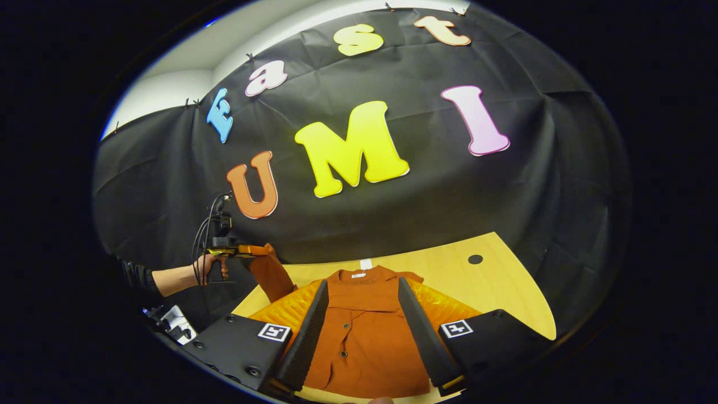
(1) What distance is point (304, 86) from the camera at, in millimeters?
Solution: 603 mm
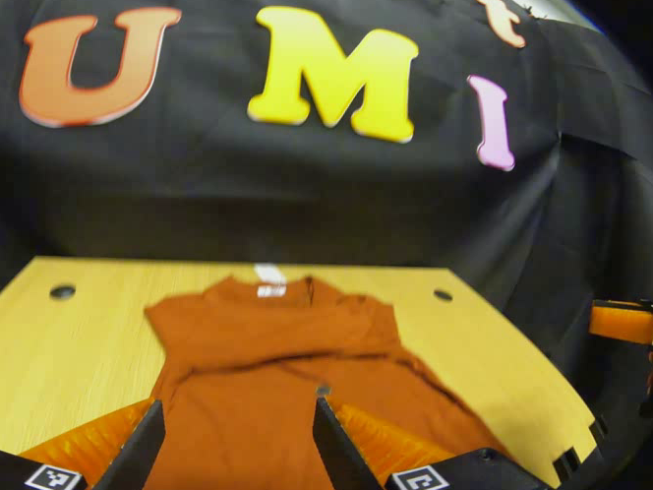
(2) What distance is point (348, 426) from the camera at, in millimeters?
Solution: 107 mm
